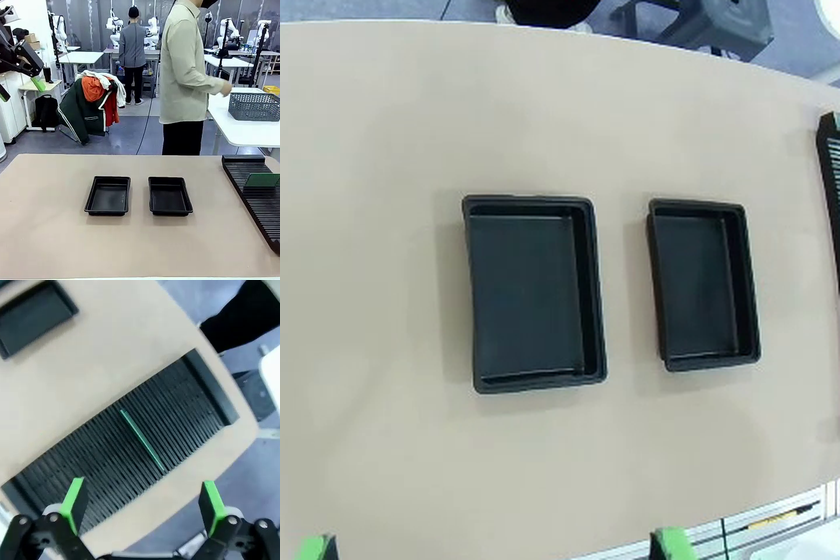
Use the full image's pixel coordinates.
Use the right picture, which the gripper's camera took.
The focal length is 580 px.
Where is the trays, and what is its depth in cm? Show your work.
Position in the image: (534, 270)
Opposite edges: (527, 197), (540, 387)
Apparent span = √((540 − 527)² + (387 − 197)²) = 190 px
True span ≈ 19.0 cm
Distance from the camera = focal length × true span ÷ apparent span = 580 × 19.0 ÷ 190 = 58.0 cm
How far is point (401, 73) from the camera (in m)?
0.544
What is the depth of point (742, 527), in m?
0.830
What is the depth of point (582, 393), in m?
0.606
